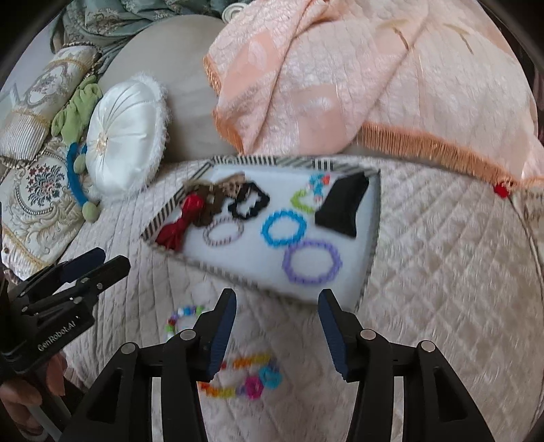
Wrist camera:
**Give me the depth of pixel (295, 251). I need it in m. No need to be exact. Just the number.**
0.26

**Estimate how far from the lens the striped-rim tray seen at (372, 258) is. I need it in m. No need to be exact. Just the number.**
0.19

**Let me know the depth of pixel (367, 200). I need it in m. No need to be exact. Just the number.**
0.29

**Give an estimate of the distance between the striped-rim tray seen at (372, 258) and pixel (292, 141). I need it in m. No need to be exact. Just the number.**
0.30

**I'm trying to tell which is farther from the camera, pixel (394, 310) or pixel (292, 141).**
pixel (292, 141)

